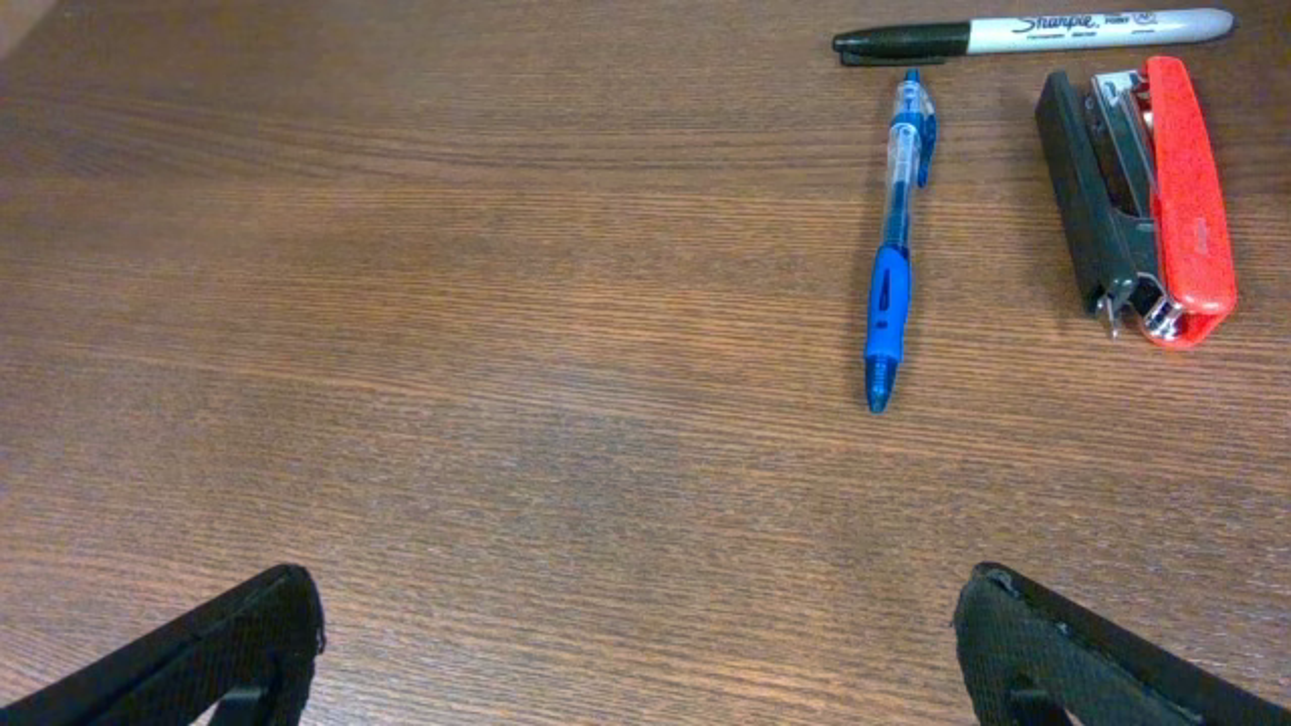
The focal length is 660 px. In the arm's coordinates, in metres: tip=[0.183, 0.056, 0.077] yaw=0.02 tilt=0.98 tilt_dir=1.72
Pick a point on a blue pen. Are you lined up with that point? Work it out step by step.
Blue pen: at (912, 138)
Going straight down, the gripper lands at: (709, 659)
Error right in the picture ~ 0.080 m
Error up in the picture ~ 0.167 m
Picture right, in the arm's axes = (cos(yaw), sin(yaw)) = (cos(0.02), sin(0.02)) = (1.000, 0.020)
Picture up, in the arm's axes = (-sin(yaw), cos(yaw)) = (-0.020, 1.000)
Move = error right * picture right + error up * picture up = 0.080 * (1.000, 0.020) + 0.167 * (-0.020, 1.000) = (0.077, 0.169) m
Goal = tip + move = (0.183, 0.056) + (0.077, 0.169) = (0.260, 0.225) m
Length of the move = sqrt(0.077**2 + 0.169**2) = 0.186 m
Lined up (within 0.02 m)? 0.186 >= 0.02, so no
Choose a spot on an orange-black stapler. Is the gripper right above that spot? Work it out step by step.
Orange-black stapler: at (1122, 132)
Going straight down, the gripper lands at: (709, 659)
Error right in the picture ~ 0.140 m
Error up in the picture ~ 0.148 m
Picture right, in the arm's axes = (cos(yaw), sin(yaw)) = (cos(0.02), sin(0.02)) = (1.000, 0.020)
Picture up, in the arm's axes = (-sin(yaw), cos(yaw)) = (-0.020, 1.000)
Move = error right * picture right + error up * picture up = 0.140 * (1.000, 0.020) + 0.148 * (-0.020, 1.000) = (0.137, 0.151) m
Goal = tip + move = (0.183, 0.056) + (0.137, 0.151) = (0.320, 0.207) m
Length of the move = sqrt(0.137**2 + 0.151**2) = 0.204 m
Lined up (within 0.02 m)? 0.204 >= 0.02, so no
